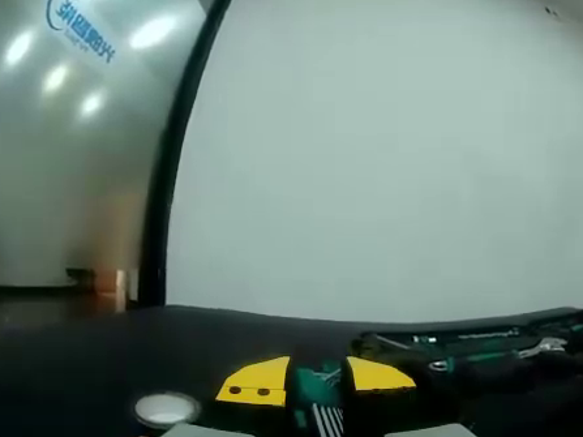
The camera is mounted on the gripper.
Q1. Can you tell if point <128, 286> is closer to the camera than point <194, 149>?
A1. yes

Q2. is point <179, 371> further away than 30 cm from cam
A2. no

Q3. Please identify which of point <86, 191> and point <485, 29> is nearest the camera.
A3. Point <86, 191> is nearer the lens.

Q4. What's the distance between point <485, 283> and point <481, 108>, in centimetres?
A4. Straight line: 50.8 cm.

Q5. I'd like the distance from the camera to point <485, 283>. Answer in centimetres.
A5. It's about 55.6 cm away.

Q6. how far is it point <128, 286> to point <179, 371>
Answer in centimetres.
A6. About 49.2 cm apart.

